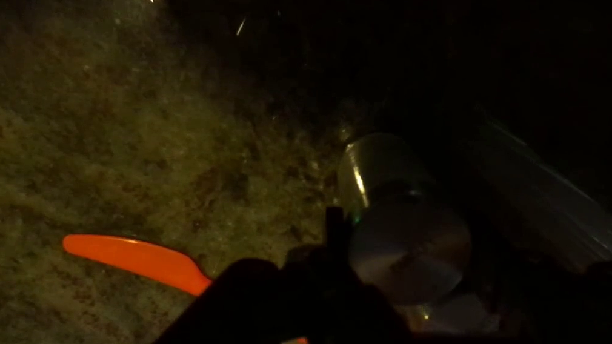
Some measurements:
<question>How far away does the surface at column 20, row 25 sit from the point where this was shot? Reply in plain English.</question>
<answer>I'd say 22.5 cm.</answer>
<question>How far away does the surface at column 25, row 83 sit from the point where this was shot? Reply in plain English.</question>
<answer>I'd say 23.4 cm.</answer>
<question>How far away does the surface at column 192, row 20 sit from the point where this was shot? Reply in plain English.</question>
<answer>I'd say 22.3 cm.</answer>
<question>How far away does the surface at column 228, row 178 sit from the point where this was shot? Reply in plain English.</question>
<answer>I'd say 24.9 cm.</answer>
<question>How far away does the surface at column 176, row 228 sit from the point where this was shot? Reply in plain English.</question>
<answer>I'd say 25.9 cm.</answer>
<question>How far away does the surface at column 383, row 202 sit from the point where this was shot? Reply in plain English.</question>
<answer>I'd say 14.1 cm.</answer>
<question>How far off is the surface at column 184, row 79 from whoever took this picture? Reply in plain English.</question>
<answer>Close to 23.2 cm.</answer>
